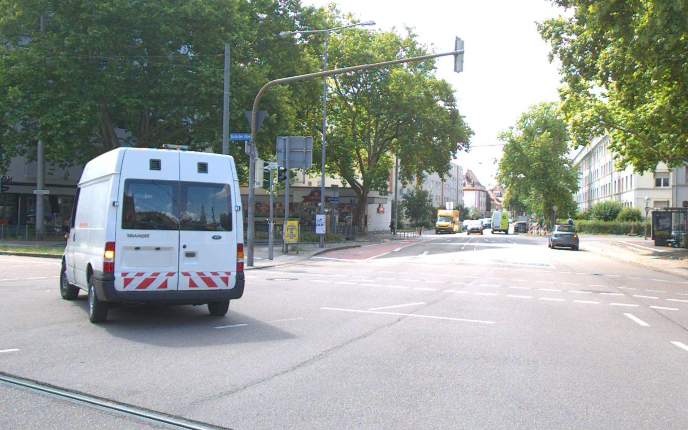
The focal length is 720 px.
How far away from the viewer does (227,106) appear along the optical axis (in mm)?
33828

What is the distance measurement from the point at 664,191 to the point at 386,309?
73.2 meters

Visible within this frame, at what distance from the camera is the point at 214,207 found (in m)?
10.7

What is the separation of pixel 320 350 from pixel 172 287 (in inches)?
92.2

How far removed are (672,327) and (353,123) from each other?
180ft

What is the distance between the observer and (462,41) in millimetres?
18987

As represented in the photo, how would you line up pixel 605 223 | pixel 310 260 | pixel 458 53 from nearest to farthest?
pixel 458 53 < pixel 310 260 < pixel 605 223

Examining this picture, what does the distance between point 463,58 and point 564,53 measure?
16257mm

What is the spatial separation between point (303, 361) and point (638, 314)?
20.5 ft

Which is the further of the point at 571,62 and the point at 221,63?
the point at 221,63

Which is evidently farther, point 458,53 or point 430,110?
point 430,110

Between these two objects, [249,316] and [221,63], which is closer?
[249,316]

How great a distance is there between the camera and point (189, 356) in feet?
26.1

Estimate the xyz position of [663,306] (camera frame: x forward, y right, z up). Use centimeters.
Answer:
(1264, 569, -154)

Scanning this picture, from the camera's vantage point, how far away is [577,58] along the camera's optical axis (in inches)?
1330

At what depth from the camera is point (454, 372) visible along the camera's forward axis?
7.09m

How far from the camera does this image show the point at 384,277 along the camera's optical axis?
18.1 m

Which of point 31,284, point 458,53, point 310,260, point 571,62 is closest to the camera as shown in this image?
point 31,284

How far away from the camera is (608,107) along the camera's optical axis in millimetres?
40115

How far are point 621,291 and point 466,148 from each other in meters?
46.2

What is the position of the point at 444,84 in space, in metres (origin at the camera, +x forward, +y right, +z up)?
(57.59, 8.04, 9.99)

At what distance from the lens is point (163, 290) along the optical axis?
30.9 ft

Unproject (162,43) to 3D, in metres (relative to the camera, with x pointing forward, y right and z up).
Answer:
(40.50, -10.04, 9.04)
